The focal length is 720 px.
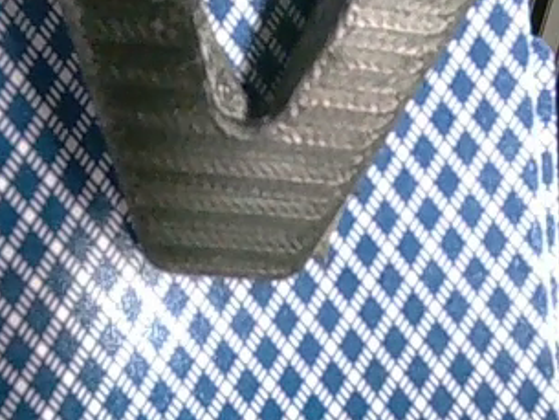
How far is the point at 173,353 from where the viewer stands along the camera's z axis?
6.4 centimetres

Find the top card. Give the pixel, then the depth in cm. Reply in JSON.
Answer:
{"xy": [233, 395], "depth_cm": 6.5}

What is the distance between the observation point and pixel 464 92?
0.069 m

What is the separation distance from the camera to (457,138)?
0.226ft

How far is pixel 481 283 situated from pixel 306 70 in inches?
1.08

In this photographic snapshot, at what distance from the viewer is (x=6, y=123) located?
0.062m

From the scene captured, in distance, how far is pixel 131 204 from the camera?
0.194 ft

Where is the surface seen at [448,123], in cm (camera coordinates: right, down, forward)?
(1.6, -0.8, 6.9)

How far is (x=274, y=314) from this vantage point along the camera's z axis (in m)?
0.066

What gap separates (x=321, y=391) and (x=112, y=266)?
0.022 m

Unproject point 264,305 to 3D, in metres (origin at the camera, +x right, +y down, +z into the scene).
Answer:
(-0.001, 0.009, 0.066)

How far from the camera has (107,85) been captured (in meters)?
0.054

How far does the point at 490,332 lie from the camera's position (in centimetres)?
6.9

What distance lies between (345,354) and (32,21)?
41 mm

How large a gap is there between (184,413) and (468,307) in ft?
0.093
